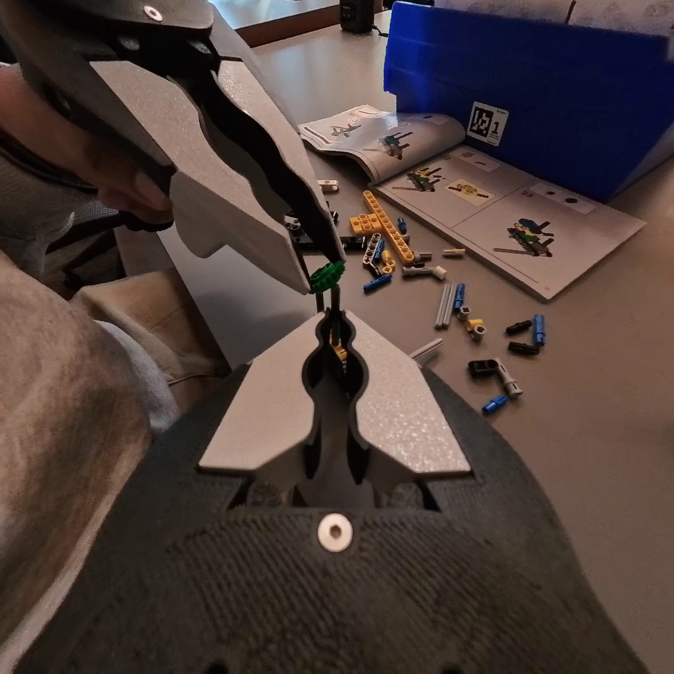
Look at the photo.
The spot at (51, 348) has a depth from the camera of 127 millimetres.
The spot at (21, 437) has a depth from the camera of 104 millimetres.
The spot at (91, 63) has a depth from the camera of 92 millimetres.
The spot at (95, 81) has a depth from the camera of 91 millimetres.
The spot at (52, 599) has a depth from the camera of 97 millimetres.
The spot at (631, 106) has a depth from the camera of 199 millimetres.
